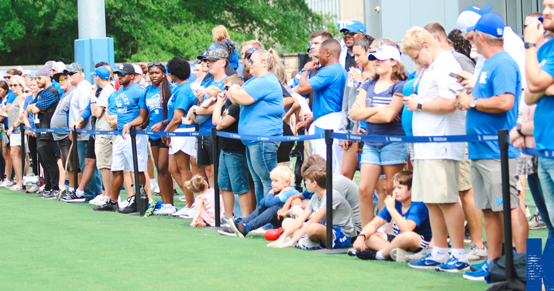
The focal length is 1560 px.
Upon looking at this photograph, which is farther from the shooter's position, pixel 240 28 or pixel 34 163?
pixel 240 28

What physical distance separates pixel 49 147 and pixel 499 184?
16212 mm

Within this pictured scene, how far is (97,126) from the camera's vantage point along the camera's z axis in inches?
932

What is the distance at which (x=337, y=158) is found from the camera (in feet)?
58.0

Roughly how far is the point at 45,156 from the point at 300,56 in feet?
74.4

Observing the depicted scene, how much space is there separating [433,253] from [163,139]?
876 centimetres

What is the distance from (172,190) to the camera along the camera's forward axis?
21749 millimetres

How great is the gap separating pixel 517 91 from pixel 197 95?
884cm

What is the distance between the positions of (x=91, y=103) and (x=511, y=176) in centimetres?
1314

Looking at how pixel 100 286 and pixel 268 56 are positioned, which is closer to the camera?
pixel 100 286

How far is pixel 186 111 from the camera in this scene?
20.5m

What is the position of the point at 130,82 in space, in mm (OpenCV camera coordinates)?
(-2078, -896, 22168)

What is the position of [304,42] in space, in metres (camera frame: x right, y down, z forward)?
(1.06, -3.92, 59.66)

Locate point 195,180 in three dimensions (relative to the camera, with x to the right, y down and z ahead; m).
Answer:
(-0.99, 0.43, 18.98)

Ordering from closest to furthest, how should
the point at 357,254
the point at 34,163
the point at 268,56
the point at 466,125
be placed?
the point at 466,125 < the point at 357,254 < the point at 268,56 < the point at 34,163

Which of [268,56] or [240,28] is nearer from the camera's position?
[268,56]

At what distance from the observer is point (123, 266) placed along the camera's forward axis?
13.2m

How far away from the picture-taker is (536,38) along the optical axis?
10.1m

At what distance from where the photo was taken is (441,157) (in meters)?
12.0

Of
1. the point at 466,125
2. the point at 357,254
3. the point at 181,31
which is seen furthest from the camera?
the point at 181,31

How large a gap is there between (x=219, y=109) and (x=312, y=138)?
270 centimetres

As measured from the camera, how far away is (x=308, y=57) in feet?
144

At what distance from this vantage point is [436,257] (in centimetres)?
1268
